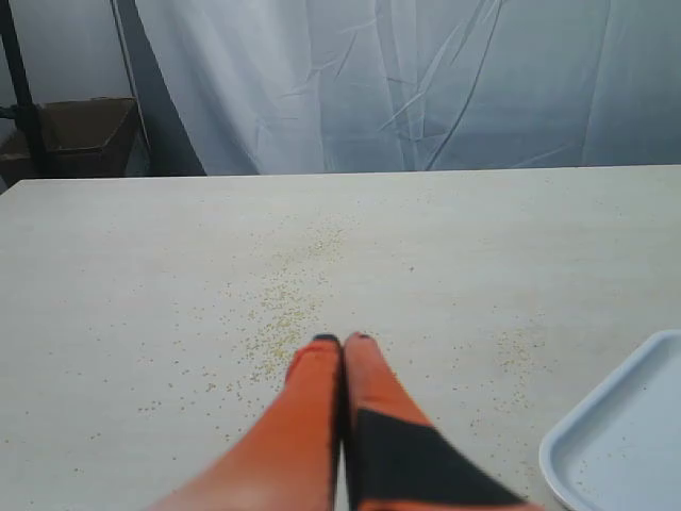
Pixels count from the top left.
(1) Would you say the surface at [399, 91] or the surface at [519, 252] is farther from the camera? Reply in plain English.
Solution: I think the surface at [399, 91].
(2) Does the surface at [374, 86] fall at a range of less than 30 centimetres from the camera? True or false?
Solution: False.
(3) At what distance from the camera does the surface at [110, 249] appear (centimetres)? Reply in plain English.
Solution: 56.6 centimetres or so.
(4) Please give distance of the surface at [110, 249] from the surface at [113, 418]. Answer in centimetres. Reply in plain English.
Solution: 24.6 centimetres
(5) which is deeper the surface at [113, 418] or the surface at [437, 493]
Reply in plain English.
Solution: The surface at [113, 418] sits farther back.
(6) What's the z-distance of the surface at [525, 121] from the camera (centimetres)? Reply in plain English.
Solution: It's roughly 82.4 centimetres from the lens.
